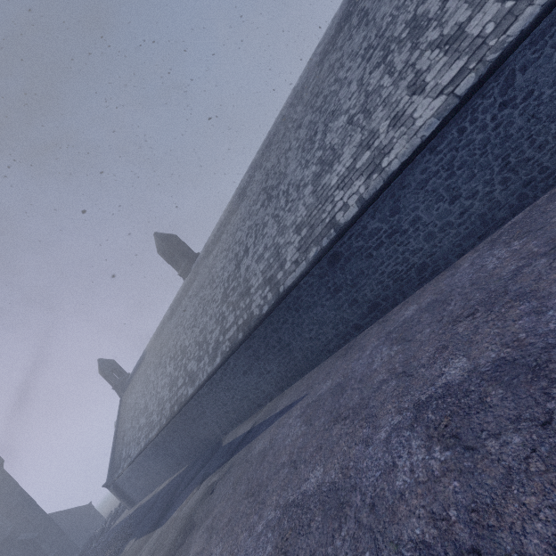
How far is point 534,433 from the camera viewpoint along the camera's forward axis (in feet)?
9.50

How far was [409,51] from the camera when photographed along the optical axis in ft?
26.1

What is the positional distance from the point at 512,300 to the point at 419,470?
3077 mm

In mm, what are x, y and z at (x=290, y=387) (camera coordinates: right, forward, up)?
(493, 12059, -4632)

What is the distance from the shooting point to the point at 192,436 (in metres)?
16.9

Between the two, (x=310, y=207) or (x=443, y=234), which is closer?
(x=443, y=234)

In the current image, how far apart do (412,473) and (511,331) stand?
2.49 meters

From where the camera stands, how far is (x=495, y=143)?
21.4 ft

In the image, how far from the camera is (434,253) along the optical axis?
7.90 meters

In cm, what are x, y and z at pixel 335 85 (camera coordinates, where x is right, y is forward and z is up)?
(212, 1064, 715)

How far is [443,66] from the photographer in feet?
22.8

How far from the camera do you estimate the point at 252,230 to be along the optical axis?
13764mm

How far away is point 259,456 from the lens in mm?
8772

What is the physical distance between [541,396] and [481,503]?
1.31 meters

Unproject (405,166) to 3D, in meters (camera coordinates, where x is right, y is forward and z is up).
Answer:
(3.23, 7.27, 2.83)

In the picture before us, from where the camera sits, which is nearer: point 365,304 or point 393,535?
point 393,535

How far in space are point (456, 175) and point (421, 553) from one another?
7.35 m

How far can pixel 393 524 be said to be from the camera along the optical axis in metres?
3.40

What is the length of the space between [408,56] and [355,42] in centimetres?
329

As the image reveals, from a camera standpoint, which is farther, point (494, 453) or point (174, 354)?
point (174, 354)

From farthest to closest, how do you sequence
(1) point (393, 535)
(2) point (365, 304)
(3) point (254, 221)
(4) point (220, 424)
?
(4) point (220, 424) > (3) point (254, 221) > (2) point (365, 304) > (1) point (393, 535)

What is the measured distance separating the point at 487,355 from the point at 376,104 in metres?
7.64

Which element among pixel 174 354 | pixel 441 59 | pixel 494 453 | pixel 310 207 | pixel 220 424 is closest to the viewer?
pixel 494 453
